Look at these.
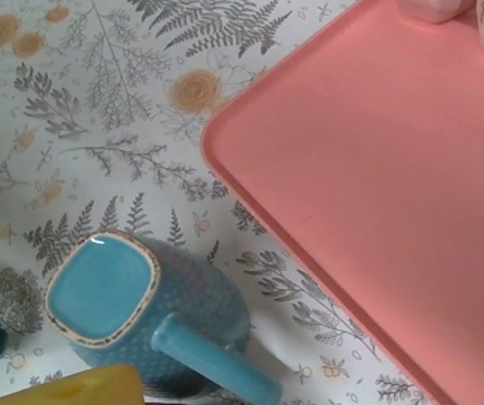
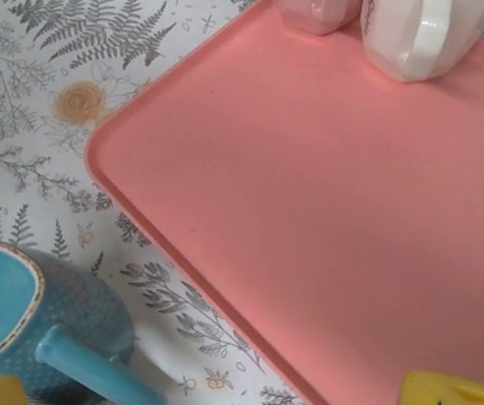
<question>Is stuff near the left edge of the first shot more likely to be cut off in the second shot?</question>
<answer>Yes</answer>
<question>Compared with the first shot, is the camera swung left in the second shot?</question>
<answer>No</answer>
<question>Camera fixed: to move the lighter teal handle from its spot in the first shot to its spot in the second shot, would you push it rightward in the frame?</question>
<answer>No</answer>
